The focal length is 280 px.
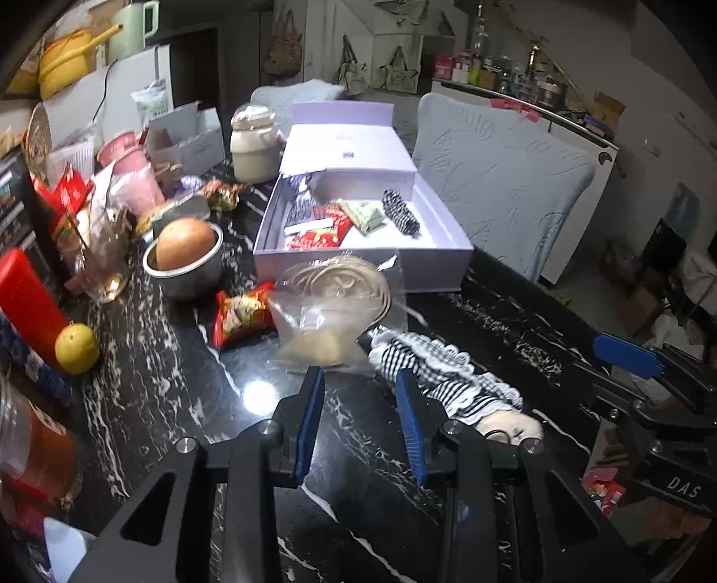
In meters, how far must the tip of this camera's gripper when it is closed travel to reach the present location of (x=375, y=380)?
0.099

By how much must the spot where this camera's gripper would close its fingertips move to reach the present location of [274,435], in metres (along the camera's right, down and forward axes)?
(-0.025, 0.006, -0.056)

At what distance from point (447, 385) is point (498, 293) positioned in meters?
0.192

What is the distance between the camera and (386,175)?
1.350ft

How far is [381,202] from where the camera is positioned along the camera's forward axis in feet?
1.433

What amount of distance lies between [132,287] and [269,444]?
354 millimetres

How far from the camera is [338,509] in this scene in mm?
150

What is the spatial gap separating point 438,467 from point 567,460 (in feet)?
0.713

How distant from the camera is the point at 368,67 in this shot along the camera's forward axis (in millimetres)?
1647

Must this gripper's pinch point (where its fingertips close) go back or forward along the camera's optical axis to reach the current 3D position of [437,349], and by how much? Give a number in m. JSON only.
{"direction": "forward", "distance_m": 0.060}

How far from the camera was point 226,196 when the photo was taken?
39.2 centimetres

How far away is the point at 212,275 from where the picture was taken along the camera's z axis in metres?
0.267

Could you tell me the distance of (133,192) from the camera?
0.301 meters

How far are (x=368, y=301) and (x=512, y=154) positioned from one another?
1.754 feet

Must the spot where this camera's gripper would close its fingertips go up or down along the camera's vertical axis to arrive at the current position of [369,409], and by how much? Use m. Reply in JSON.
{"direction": "down", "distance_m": 0.049}

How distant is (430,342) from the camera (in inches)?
7.70

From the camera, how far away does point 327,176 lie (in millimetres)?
403

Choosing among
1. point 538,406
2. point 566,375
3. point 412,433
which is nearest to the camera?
point 412,433

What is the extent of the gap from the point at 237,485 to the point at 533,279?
2.102 feet

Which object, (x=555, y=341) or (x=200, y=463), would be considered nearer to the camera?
(x=200, y=463)

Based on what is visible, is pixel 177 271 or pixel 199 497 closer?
pixel 199 497

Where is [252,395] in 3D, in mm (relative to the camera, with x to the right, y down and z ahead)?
(-87, 76, 206)

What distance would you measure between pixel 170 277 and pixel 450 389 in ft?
0.869

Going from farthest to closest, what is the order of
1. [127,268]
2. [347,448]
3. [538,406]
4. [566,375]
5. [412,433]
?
[127,268] > [566,375] > [538,406] > [347,448] > [412,433]

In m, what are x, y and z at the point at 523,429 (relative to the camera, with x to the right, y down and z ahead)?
(0.104, 0.079, 0.137)

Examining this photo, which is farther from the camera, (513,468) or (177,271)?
(177,271)

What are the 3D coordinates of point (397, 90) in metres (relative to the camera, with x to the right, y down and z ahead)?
(0.355, -1.895, 1.900)
